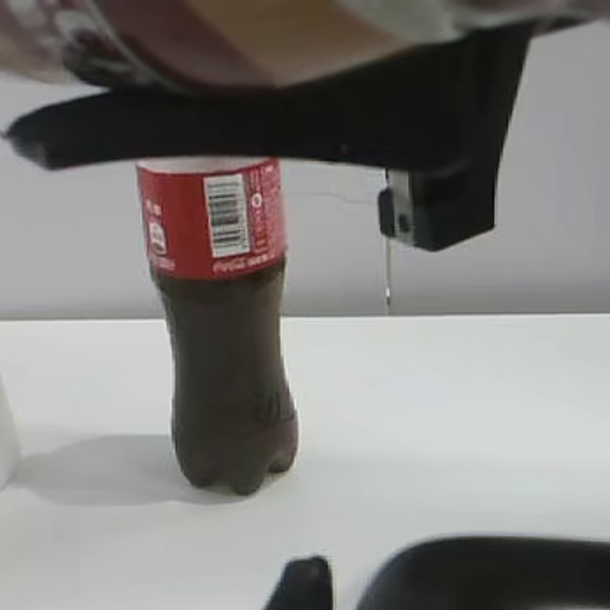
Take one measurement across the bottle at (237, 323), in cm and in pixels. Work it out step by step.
Actual size ~ 5.0 cm
Endpoints: (168, 330), (280, 320)
Apparent size = sqrt((280 - 168)**2 + (330 - 320)**2) = 112 px
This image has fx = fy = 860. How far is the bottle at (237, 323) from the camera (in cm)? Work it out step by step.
Distance = focal length * actual size / apparent size = 860 * 5.0 / 112 = 38.4 cm
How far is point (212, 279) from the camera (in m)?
0.363
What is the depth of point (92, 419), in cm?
48.5
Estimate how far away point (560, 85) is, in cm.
56.1
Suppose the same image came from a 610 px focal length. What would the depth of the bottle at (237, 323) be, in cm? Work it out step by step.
Distance = focal length * actual size / apparent size = 610 * 5.0 / 112 = 27.2 cm
